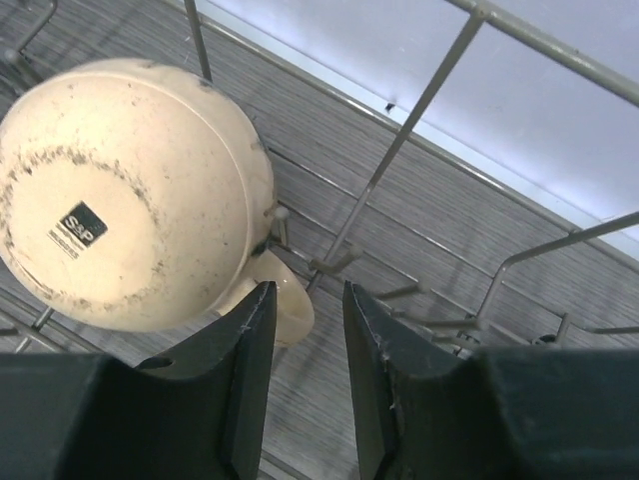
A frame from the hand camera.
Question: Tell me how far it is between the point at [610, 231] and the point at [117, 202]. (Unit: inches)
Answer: Approximately 12.5 inches

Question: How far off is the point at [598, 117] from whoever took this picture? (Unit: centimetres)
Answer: Approximately 22.9 centimetres

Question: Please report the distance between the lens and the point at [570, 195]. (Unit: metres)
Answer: Approximately 0.291 metres

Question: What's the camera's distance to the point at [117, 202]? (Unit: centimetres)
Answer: Approximately 10.0 centimetres

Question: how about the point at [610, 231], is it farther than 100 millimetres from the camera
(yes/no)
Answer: Yes

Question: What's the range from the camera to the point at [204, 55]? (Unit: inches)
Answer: Approximately 10.8 inches

